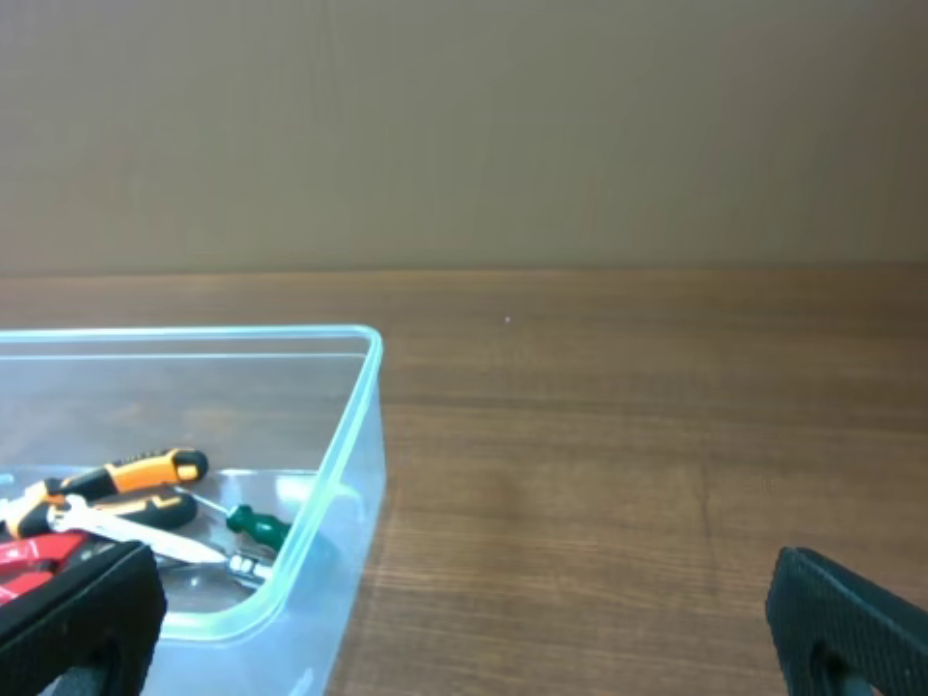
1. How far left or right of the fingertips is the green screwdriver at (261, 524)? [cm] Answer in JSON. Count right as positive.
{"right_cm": -10.8}
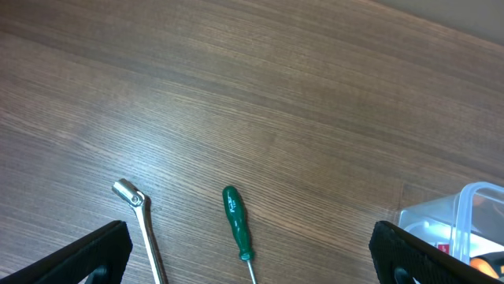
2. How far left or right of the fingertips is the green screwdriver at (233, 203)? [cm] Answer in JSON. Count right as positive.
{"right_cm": -1.9}
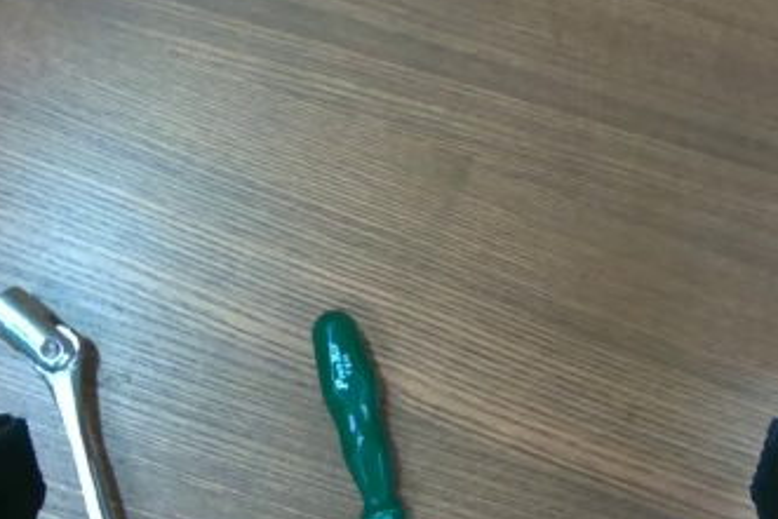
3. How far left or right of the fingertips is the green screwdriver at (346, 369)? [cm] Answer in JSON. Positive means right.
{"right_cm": -1.9}
